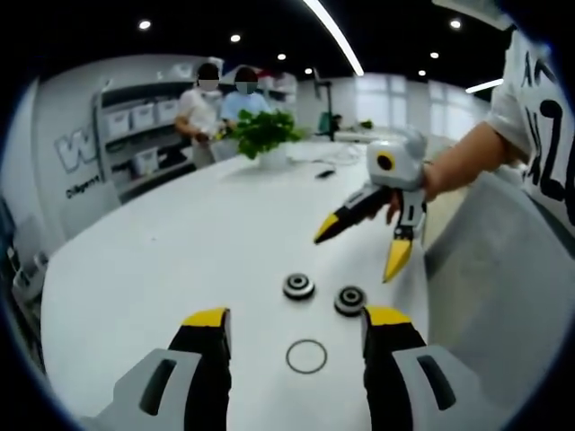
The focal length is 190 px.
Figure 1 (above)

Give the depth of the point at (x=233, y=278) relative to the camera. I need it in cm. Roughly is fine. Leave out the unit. 29
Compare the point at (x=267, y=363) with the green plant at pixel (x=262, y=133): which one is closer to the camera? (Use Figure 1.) point at (x=267, y=363)
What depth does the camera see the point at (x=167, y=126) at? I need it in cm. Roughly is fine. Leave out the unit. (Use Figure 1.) 177
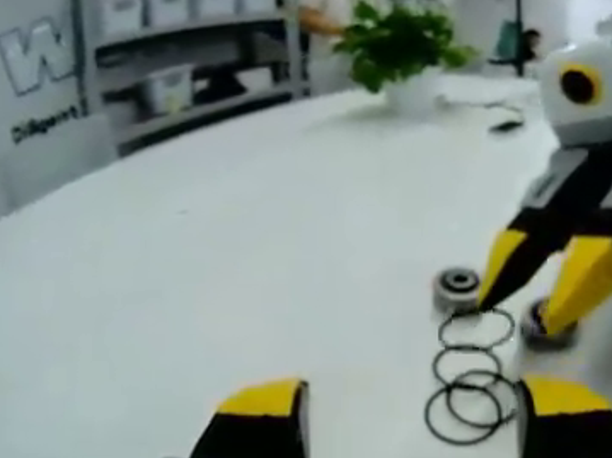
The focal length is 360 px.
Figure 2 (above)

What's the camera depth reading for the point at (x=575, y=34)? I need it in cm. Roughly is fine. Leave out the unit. 338
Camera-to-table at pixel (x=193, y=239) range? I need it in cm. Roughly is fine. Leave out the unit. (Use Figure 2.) 43
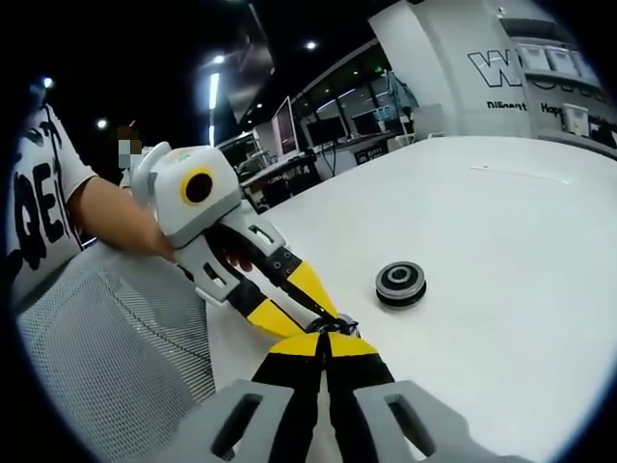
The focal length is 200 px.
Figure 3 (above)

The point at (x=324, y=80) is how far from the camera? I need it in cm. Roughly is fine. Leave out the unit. 350
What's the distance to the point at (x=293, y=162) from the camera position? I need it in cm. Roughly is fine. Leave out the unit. 76
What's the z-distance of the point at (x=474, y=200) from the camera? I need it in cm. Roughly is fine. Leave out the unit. 24
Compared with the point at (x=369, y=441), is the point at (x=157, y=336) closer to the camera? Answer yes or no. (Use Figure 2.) No.
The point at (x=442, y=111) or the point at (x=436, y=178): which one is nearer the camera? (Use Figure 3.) point at (x=436, y=178)
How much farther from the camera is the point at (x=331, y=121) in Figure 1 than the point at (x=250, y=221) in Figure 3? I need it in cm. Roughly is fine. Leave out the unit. 177
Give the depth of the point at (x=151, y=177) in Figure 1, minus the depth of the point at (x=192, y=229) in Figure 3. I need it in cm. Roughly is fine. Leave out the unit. 162
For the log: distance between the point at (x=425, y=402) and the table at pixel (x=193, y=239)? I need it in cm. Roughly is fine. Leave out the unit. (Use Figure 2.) 33
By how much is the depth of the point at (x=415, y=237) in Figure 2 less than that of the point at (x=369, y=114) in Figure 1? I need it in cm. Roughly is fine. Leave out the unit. 387
